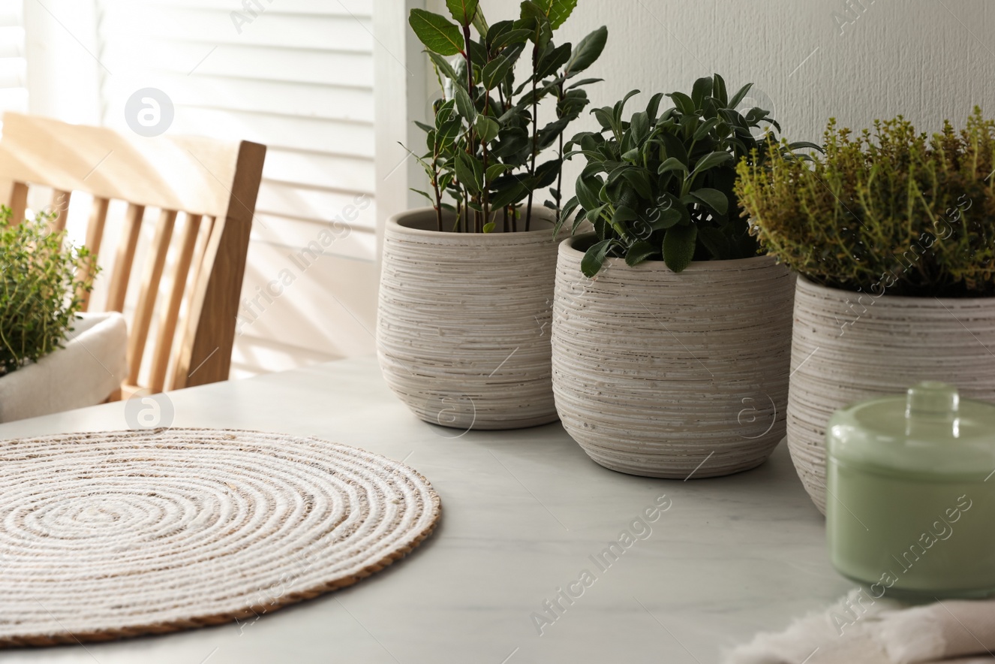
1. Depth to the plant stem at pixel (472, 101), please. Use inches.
43.4 in
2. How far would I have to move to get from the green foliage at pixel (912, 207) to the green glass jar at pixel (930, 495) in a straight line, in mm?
144 mm
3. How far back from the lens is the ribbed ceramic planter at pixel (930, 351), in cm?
89.6 cm
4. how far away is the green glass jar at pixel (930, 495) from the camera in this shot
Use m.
0.834 m
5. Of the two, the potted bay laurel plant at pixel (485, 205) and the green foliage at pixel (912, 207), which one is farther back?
the potted bay laurel plant
